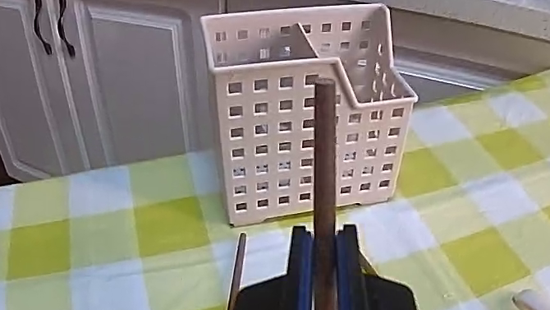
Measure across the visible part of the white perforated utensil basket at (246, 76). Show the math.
Physical size ≈ 14.2 cm
Edges: (217, 121), (415, 97)
Size in the image = √((415 − 217)² + (121 − 97)²) = 199 px
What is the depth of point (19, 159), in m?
1.191
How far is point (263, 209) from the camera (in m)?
0.391
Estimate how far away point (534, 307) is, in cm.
32.5
